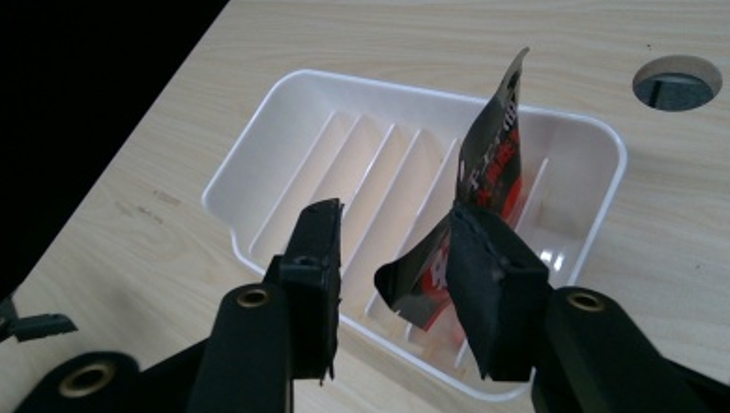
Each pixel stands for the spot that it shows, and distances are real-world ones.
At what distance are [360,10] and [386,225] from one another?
1.002 feet

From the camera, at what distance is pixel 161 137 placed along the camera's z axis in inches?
19.77

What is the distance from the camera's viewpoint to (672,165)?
0.263 meters

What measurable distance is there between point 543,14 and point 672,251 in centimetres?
22.6

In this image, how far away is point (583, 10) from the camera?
0.341 meters

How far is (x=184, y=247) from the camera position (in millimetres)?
402

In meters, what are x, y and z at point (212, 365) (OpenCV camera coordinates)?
(-0.020, 0.021, 0.053)

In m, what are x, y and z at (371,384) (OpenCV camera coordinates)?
(0.004, 0.120, 0.275)

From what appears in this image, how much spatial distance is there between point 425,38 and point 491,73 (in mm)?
86

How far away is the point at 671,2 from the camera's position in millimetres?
313

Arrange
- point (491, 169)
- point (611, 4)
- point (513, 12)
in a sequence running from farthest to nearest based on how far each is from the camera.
point (513, 12), point (611, 4), point (491, 169)

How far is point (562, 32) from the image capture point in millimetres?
339

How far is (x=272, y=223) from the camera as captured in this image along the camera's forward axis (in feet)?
0.942

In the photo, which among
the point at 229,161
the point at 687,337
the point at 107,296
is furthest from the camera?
the point at 107,296

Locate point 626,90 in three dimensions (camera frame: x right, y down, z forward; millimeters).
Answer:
(189, -84, 297)

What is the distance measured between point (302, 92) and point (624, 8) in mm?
266

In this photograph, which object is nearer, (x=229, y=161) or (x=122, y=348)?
(x=229, y=161)

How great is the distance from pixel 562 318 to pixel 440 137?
0.218m

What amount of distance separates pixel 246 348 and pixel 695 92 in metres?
0.357

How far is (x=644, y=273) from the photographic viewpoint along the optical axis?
0.243 meters

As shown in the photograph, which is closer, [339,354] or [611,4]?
[339,354]

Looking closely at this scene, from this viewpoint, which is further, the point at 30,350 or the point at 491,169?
the point at 30,350

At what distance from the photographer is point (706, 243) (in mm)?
238
